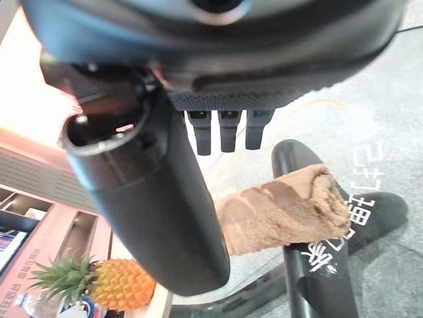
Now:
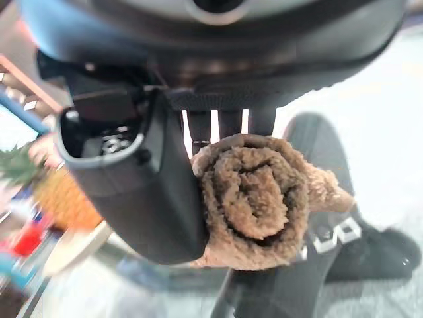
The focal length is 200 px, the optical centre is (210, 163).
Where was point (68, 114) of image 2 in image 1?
on the gripper
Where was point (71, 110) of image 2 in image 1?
on the gripper
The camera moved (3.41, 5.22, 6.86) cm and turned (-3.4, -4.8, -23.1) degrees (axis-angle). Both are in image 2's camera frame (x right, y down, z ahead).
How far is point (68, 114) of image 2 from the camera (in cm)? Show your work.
In image 1: it moves with the camera, so can't triangulate
Depth ~ 5.7 cm
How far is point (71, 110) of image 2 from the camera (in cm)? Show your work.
In image 1: it moves with the camera, so can't triangulate
Depth ~ 5.8 cm
